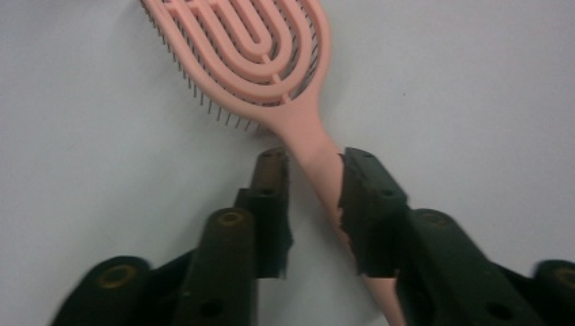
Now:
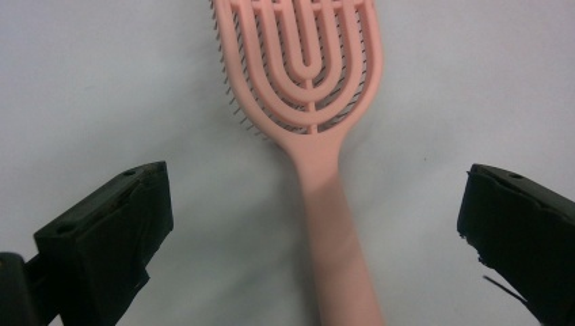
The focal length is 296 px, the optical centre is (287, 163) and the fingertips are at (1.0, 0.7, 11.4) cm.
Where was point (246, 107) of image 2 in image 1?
[217, 98]
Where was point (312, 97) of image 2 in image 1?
[273, 69]
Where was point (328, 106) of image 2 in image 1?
[292, 73]
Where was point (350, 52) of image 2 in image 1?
[294, 21]
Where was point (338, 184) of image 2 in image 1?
[329, 140]
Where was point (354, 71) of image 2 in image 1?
[304, 35]
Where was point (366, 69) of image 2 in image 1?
[315, 32]
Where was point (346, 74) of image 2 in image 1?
[298, 43]
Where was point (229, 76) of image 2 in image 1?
[191, 76]
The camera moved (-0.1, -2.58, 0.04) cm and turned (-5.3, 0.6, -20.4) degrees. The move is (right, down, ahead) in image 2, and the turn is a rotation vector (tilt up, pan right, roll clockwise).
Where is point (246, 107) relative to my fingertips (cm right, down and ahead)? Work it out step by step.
Same point in image 1: (217, 98)
Lens distortion: small
Without the rotation = (217, 98) rotated by (5.3, -0.6, 20.4) degrees = (245, 47)
Shift in y = 47 − 107 = -60 px
Pixels from centre = 47 − 163 = -116 px
Depth = (focal length × move down − pixels from centre × move ahead) ÷ shift = (296 × (-2.58) − (-116) × 0.04) ÷ (-60) = (-763.68 − (-4.64)) ÷ (-60) = -759.04 ÷ (-60) = 12.7 cm
Right of the camera = (x − centre x) × depth ÷ focal length = (246 − 287) × 12.7 ÷ 296 = -1.8 cm
Down from the camera = (y − centre y) × depth ÷ focal length = (107 − 163) × 12.7 ÷ 296 = -2.4 cm
From the fingertips = (right, down, depth) − fingertips = (-1.8, -2.4, 12.7) − (1.0, 0.7, 11.4) = (-2.8, -3.1, 1.3) cm
Between the fingers? no
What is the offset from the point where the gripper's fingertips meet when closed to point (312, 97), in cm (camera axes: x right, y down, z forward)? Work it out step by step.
Same point in image 1: (273, 69)
Lens distortion: small
Without the rotation = (273, 69) rotated by (5.3, -0.6, 20.4) degrees = (309, 39)
Shift in y = 39 − 97 = -58 px
Pixels from centre = 39 − 163 = -124 px
Depth = (focal length × move down − pixels from centre × move ahead) ÷ shift = (296 × (-2.58) − (-124) × 0.04) ÷ (-58) = (-763.68 − (-4.96)) ÷ (-58) = -758.72 ÷ (-58) = 13.1 cm
Right of the camera = (x − centre x) × depth ÷ focal length = (312 − 287) × 13.1 ÷ 296 = 1.1 cm
Down from the camera = (y − centre y) × depth ÷ focal length = (97 − 163) × 13.1 ÷ 296 = -2.9 cm
From the fingertips = (right, down, depth) − fingertips = (1.1, -2.9, 13.1) − (1.0, 0.7, 11.4) = (0.1, -3.6, 1.7) cm
Between the fingers? no
